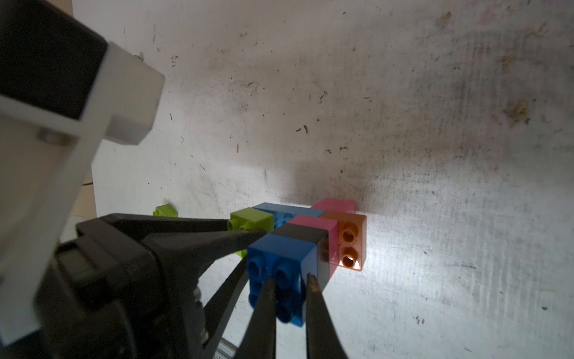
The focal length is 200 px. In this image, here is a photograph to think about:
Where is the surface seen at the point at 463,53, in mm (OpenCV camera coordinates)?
(124, -82, 145)

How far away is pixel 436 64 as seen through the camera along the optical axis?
0.502 ft

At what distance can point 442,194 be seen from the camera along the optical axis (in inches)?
6.22

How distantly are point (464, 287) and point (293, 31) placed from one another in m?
0.261

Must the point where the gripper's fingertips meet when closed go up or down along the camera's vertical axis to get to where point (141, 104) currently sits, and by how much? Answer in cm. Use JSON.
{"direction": "up", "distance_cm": 8.0}

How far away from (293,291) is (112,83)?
11.2 cm

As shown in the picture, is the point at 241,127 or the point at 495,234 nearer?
the point at 495,234

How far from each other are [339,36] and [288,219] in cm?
16.1

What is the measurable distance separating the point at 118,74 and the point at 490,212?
0.770 ft

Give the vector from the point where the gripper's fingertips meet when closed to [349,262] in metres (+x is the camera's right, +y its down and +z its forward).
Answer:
(0.040, 0.007, 0.046)

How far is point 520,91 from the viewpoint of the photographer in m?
0.133

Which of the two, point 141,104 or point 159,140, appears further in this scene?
point 159,140

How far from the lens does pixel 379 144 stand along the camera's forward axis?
0.176 metres

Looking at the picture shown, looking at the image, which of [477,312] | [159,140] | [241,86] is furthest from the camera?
[159,140]

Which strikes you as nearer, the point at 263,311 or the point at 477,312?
the point at 263,311

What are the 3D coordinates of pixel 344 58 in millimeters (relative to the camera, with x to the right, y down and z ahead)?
(48, -100, 184)

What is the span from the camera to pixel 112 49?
0.083 metres

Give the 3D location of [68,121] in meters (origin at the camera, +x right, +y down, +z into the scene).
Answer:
(-0.080, -0.018, 0.071)

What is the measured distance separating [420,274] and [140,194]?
17.65 inches

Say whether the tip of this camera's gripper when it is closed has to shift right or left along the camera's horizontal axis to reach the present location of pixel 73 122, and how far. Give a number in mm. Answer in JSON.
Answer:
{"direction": "left", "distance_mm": 80}

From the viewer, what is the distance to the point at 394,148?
0.171 meters

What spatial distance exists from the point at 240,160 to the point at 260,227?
0.112 metres

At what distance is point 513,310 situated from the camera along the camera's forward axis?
144 mm

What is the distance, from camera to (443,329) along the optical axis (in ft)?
0.545

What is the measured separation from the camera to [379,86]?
0.173 metres

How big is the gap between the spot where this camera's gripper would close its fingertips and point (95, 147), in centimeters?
10.0

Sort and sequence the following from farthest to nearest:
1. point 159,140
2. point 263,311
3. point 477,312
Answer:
point 159,140 > point 477,312 > point 263,311
